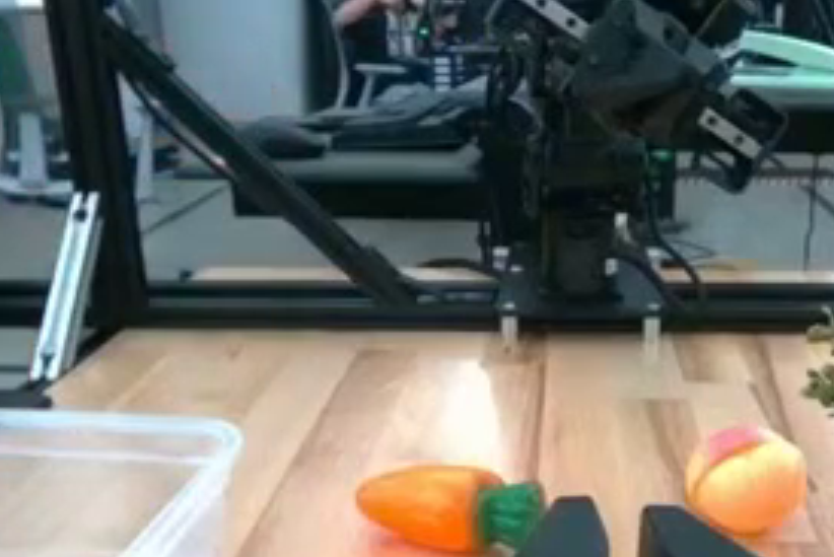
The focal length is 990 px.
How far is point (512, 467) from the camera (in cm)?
54.4
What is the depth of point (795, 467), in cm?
45.9
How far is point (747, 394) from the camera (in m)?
0.64
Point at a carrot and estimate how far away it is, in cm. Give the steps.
Position in the image: (442, 506)
Endpoints: (448, 467), (448, 549)
Size in pixels = 549 - 467 = 82 px
Physical size: about 3.7 cm
Distance from the camera = focal length * physical size / size in pixels = 990 * 3.7 / 82 = 44.7 cm
